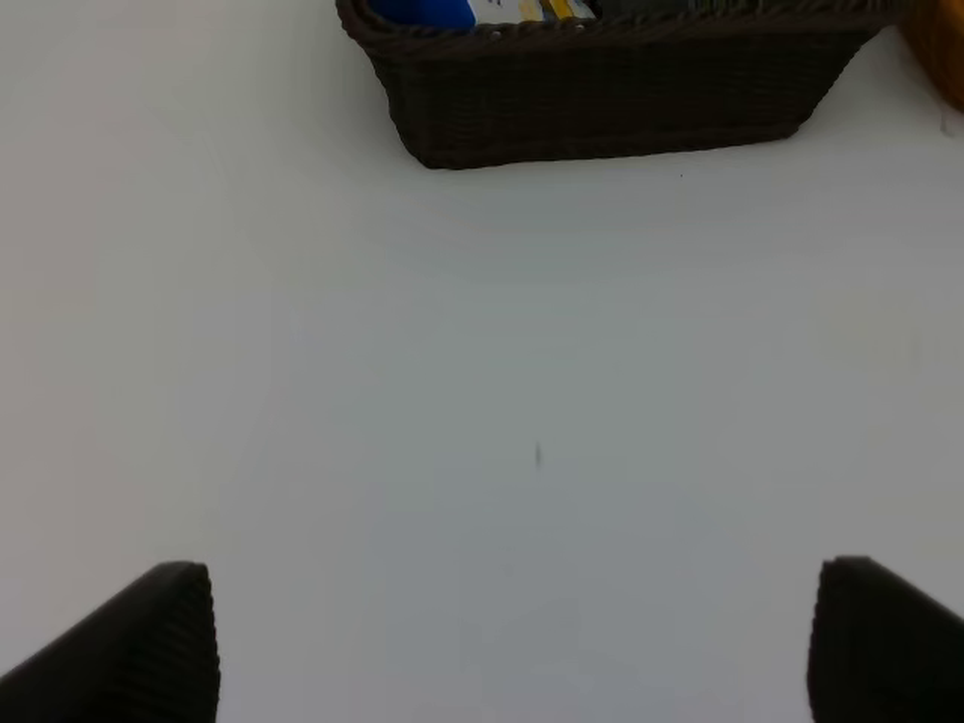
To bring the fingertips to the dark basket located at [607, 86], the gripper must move 6cm right, 2cm up and 39cm forward.
